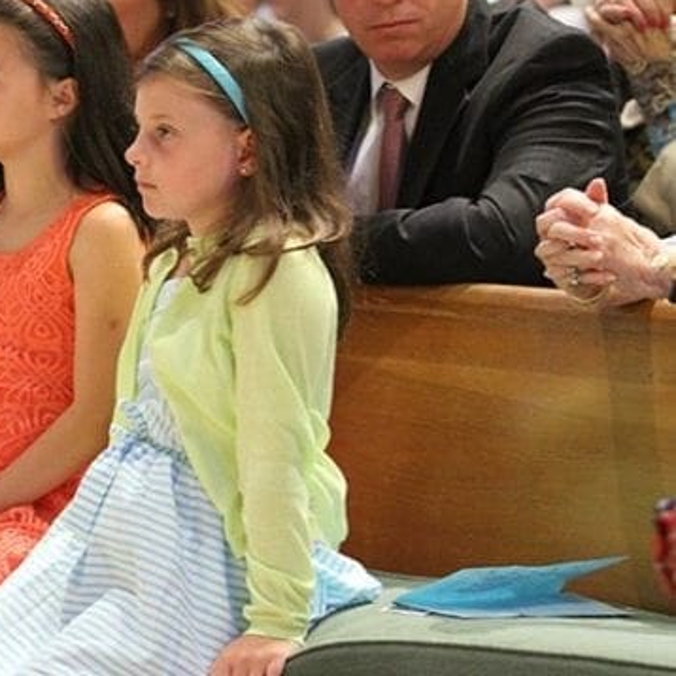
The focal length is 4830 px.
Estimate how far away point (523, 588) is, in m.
7.165
